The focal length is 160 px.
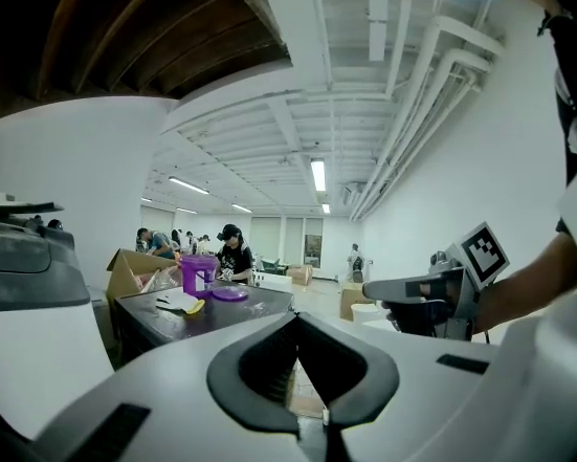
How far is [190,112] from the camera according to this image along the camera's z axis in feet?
4.224

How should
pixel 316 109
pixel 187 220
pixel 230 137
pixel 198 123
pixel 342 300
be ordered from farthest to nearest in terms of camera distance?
pixel 187 220
pixel 342 300
pixel 230 137
pixel 198 123
pixel 316 109

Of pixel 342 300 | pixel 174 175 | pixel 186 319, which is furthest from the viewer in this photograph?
pixel 174 175

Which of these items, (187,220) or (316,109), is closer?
(316,109)

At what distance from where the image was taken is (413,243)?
1.746 meters

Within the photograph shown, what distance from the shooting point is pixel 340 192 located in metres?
3.999

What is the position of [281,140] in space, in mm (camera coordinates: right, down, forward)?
(-115, -1338, 2182)

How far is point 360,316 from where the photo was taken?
7.085 feet

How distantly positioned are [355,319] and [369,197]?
242.6 centimetres

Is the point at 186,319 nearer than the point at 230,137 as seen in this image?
Yes

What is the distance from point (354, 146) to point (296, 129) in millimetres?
900

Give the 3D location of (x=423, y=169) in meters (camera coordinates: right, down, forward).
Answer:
(1.620, -0.769, 1.492)

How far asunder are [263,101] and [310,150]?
1.143 metres

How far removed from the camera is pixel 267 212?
520.5 centimetres

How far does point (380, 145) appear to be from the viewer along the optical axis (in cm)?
196.3

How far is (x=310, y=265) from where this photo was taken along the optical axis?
16.742 feet

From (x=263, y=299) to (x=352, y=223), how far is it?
491.3 centimetres

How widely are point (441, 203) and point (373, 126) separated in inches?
47.97

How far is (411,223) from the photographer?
185.1 cm

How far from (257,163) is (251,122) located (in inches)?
44.72

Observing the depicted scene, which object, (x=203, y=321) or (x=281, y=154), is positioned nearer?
(x=203, y=321)

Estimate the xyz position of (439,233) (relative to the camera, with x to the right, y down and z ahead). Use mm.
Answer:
(1488, 5, 1199)

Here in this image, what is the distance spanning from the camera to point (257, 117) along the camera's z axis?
1719mm
